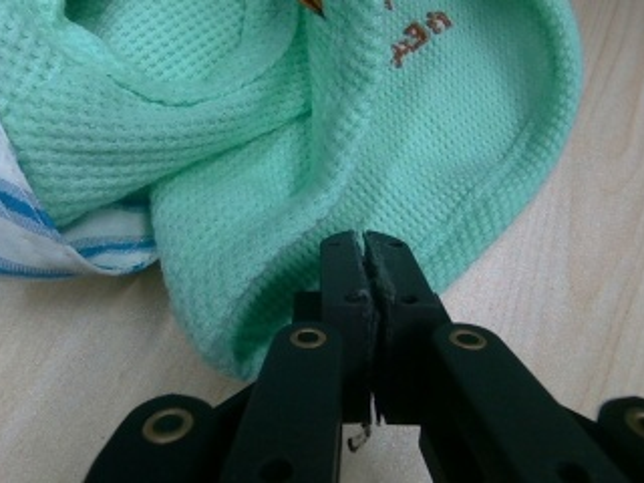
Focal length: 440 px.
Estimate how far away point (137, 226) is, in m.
0.087
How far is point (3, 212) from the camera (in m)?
0.076
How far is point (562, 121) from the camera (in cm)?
13.2
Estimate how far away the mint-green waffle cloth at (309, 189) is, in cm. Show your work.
True size ≈ 12.6 cm
Edges: (35, 189), (536, 189)
Size in the image = 536 - 35 = 501 px
Depth = focal length · true size / size in the image = 440 · 12.6 / 501 = 11.1 cm
